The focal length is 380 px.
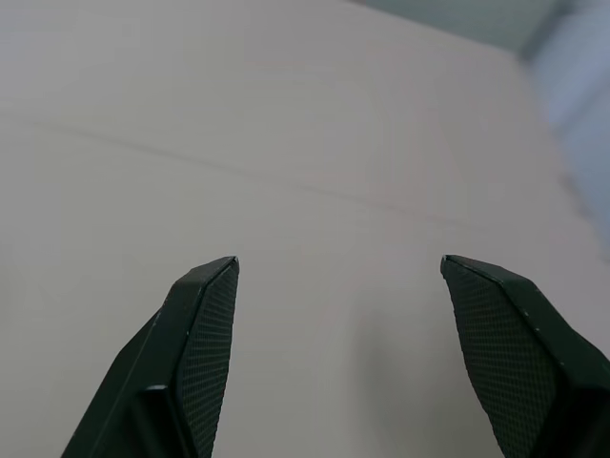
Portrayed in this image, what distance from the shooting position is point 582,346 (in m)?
0.062

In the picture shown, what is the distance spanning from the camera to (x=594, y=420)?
5.8cm

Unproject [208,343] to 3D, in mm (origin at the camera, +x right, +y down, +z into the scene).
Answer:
(-18, 22, 73)

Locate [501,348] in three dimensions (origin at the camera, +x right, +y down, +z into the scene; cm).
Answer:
(3.9, 2.3, 7.2)

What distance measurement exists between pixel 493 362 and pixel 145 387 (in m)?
0.065

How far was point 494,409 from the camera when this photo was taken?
0.075m

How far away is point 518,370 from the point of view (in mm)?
67

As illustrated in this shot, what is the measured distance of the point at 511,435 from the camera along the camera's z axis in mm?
69

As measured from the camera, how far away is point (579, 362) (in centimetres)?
5.9

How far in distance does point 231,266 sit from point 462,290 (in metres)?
0.057

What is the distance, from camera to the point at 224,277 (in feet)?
0.285

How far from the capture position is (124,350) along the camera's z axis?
0.064 metres

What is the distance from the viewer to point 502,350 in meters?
0.072

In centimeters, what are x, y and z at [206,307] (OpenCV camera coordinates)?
(-1.8, 1.5, 7.3)
